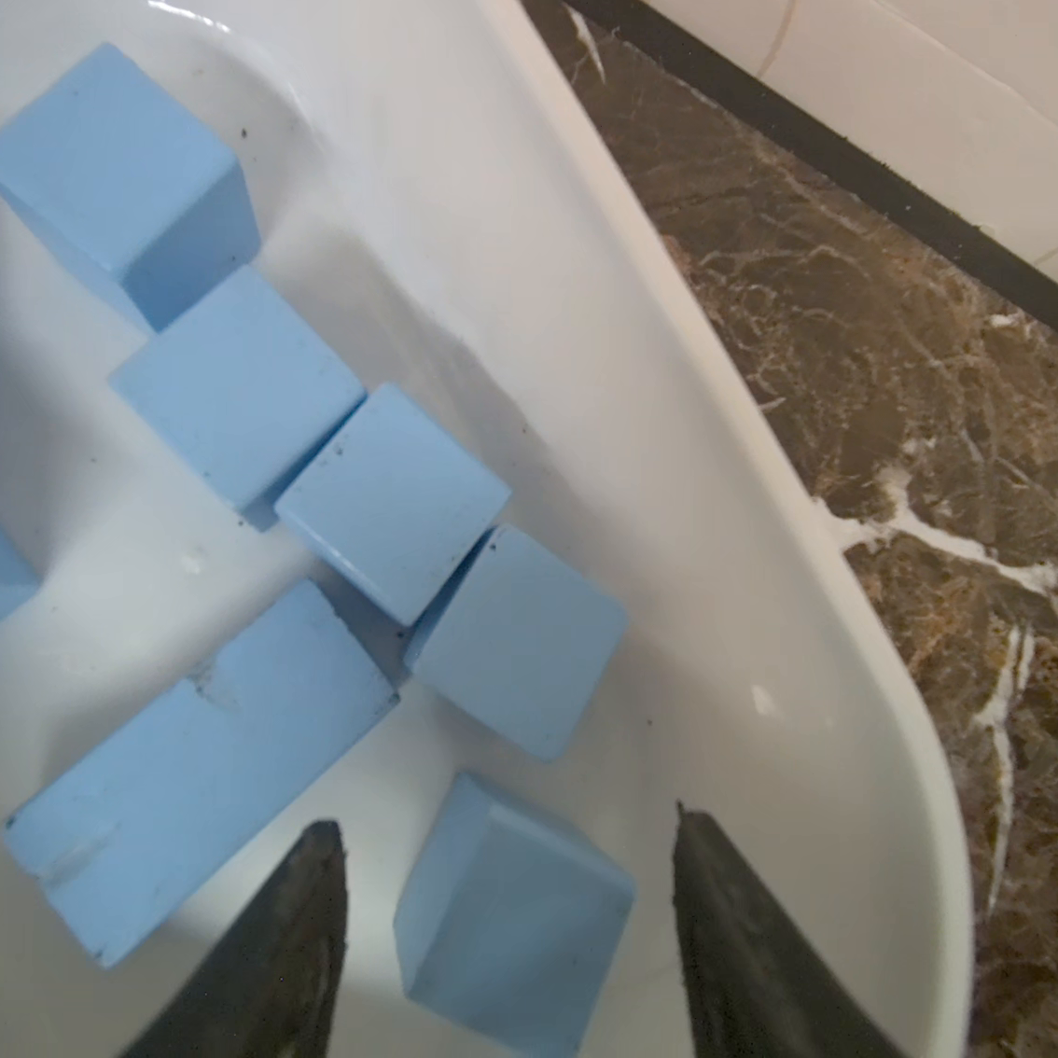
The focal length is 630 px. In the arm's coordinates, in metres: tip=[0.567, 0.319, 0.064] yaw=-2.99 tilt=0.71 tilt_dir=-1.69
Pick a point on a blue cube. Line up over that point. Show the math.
Blue cube: pixel (508, 916)
Where the gripper would land: (473, 798)
Error right in the picture ≈ 0.001 m
Error up in the picture ≈ -0.011 m
Picture right, in the arm's axes = (cos(yaw), sin(yaw)) = (cos(-2.99), sin(-2.99)) = (-0.989, -0.151)
Picture up, in the arm's axes = (-sin(yaw), cos(yaw)) = (0.151, -0.989)
Move = error right × picture right + error up × picture up = 0.001 × (-0.989, -0.151) + (-0.011) × (0.151, -0.989) = (-0.003, 0.011) m
Goal = tip + move = (0.567, 0.319) + (-0.003, 0.011) = (0.564, 0.330) m
Distance to move = √((-0.003)² + 0.011²) = 0.011 m
Lined up before the move (within 0.02 m)? 0.011 < 0.02, so yes
